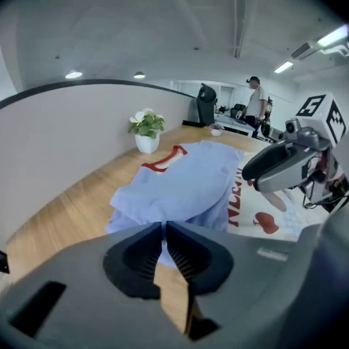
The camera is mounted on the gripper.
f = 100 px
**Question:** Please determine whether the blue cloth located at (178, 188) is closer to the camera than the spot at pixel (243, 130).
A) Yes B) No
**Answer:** A

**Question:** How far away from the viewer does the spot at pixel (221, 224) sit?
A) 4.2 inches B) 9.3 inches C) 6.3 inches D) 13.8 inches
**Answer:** C

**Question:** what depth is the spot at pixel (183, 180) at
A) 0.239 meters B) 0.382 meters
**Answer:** A

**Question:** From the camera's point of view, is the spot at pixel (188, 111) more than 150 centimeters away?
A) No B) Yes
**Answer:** A

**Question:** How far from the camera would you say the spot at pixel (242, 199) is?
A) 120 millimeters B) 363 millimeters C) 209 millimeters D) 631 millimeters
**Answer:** C

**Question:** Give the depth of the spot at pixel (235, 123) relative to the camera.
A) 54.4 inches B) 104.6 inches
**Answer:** A

